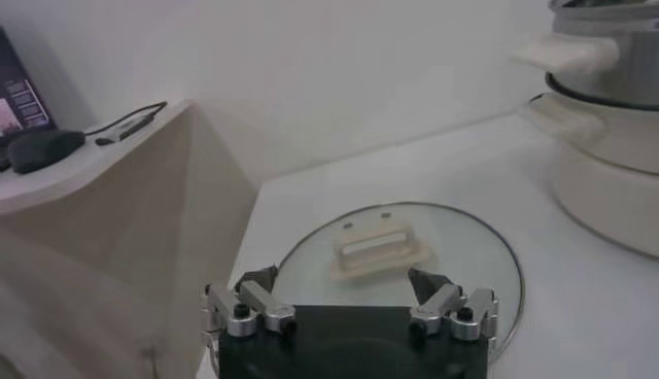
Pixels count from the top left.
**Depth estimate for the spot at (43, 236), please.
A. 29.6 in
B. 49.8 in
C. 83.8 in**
A. 29.6 in

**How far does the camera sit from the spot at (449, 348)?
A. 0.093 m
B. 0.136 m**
B. 0.136 m

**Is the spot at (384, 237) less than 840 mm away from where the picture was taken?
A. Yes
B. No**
A. Yes

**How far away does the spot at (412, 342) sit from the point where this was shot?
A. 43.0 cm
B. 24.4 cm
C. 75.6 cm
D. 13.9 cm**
D. 13.9 cm

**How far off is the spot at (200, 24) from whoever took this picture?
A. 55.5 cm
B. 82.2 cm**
A. 55.5 cm

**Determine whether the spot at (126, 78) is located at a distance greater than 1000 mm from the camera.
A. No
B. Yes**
A. No

